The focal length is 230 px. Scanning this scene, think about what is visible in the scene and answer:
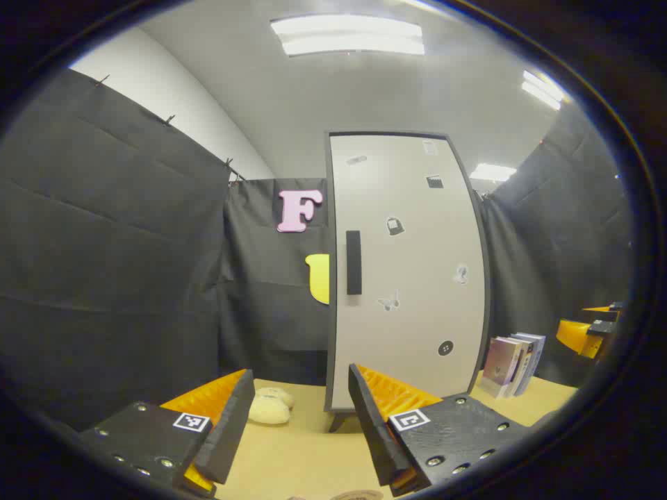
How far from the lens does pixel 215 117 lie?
0.62 m

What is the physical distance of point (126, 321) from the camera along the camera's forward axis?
0.23 meters

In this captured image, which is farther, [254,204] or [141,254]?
[254,204]

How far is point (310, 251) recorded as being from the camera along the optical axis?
1.817ft

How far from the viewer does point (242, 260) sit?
50.9 centimetres

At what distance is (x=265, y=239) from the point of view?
1.737ft

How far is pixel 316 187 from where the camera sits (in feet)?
1.89

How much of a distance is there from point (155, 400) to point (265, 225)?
54.1 cm

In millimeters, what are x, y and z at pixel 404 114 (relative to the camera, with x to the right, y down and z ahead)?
(342, -655, 764)

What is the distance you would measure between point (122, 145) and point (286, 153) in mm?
956

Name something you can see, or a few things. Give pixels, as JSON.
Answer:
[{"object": "handle", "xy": [353, 263]}]

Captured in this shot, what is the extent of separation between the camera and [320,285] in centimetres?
54.9

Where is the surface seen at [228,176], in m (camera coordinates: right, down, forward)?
(-0.288, -0.243, 0.547)

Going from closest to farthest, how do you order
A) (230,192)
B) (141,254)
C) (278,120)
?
(141,254), (230,192), (278,120)

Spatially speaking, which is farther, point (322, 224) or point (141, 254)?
point (322, 224)

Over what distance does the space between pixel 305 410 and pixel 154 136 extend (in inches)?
30.19

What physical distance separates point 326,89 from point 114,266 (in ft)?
3.04

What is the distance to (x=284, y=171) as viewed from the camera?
4.185 ft
